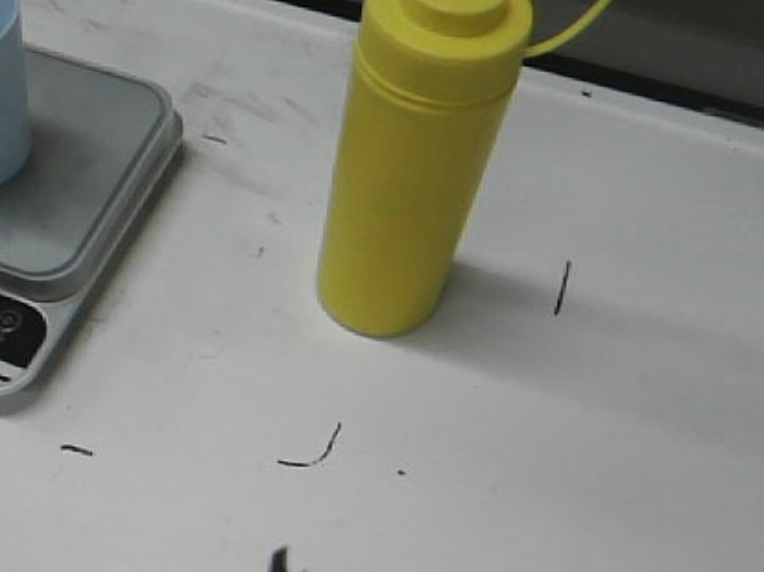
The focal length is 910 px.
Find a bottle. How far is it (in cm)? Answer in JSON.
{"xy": [440, 50], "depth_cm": 31.4}
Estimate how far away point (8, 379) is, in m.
0.41
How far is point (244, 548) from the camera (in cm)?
39.2
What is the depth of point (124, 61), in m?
0.55
